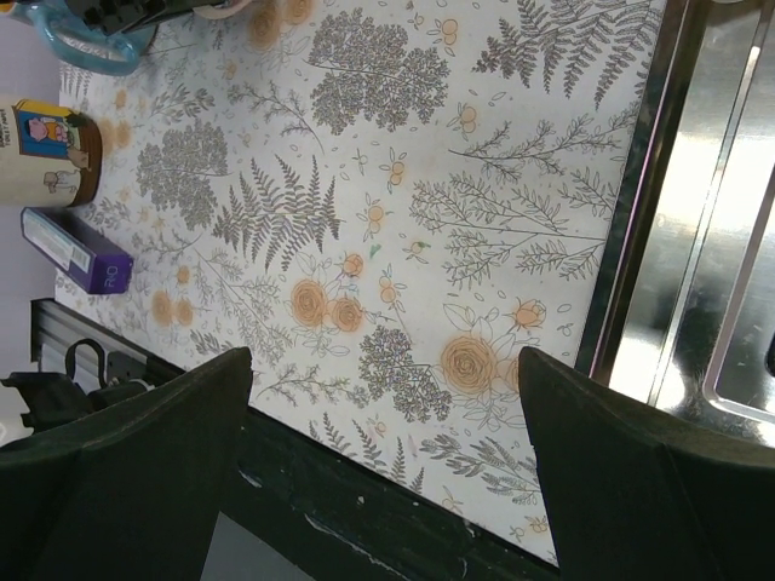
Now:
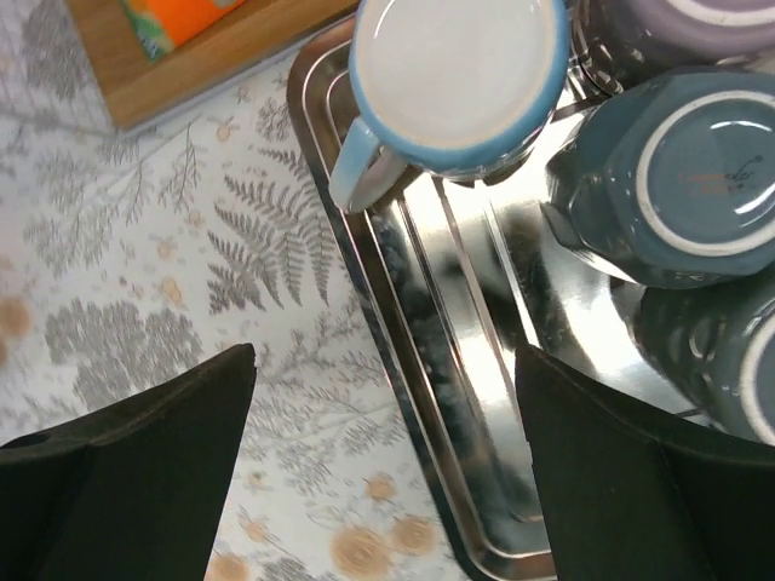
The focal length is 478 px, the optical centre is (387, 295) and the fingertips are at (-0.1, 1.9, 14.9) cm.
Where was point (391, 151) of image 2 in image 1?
out of view
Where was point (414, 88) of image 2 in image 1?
out of view
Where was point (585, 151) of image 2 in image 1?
out of view
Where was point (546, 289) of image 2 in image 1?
out of view
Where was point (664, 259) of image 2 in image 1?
out of view
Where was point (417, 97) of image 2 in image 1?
out of view
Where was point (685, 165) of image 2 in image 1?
out of view
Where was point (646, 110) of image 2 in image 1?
out of view
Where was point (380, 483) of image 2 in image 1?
[531, 310]
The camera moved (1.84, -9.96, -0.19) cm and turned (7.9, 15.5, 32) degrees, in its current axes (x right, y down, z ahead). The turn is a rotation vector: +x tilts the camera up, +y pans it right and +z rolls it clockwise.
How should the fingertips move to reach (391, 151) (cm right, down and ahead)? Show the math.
Same point in image 1: out of view, so can't triangulate
Depth by eye ≈ 18.8 cm
Right of the camera = (x - centre x) · depth / focal length = (391 - 387) · 18.8 / 478 = 0.2 cm
Down from the camera = (y - centre y) · depth / focal length = (151 - 295) · 18.8 / 478 = -5.7 cm
From the fingertips = (right, down, depth) - fingertips = (0.2, -5.7, 18.8) - (-0.1, 1.9, 14.9) = (0.3, -7.6, 3.9) cm
Would closing now pinch that exact spot? no
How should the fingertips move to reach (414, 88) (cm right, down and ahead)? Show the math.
Same point in image 1: out of view, so can't triangulate
Depth by eye ≈ 17.3 cm
Right of the camera = (x - centre x) · depth / focal length = (414 - 387) · 17.3 / 478 = 1.0 cm
Down from the camera = (y - centre y) · depth / focal length = (88 - 295) · 17.3 / 478 = -7.5 cm
From the fingertips = (right, down, depth) - fingertips = (1.0, -7.5, 17.3) - (-0.1, 1.9, 14.9) = (1.1, -9.4, 2.4) cm
Would closing now pinch that exact spot? no
